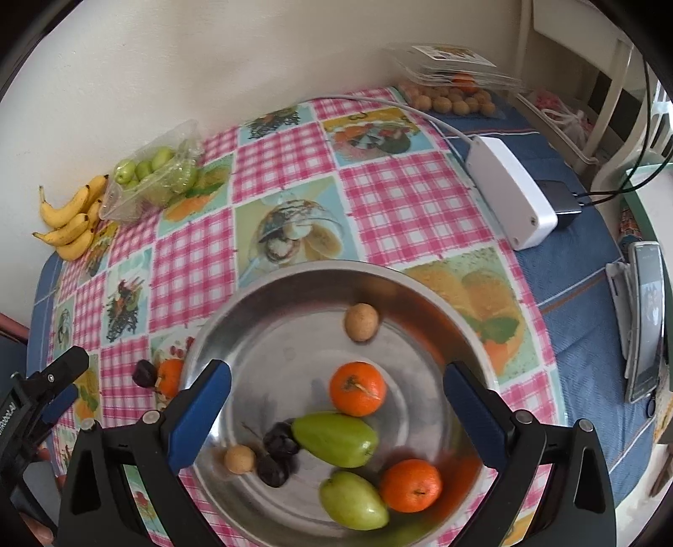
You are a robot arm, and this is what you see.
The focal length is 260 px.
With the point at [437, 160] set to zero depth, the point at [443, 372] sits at -7.4 centimetres.
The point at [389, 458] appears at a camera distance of 15.6 centimetres.
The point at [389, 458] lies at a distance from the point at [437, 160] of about 28.7 centimetres.
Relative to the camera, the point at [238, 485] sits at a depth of 15.5 centimetres.
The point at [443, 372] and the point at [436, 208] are 14.8 centimetres apart.
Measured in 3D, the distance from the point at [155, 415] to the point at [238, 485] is 15.0 centimetres.
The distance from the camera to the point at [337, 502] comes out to 12.4 centimetres.
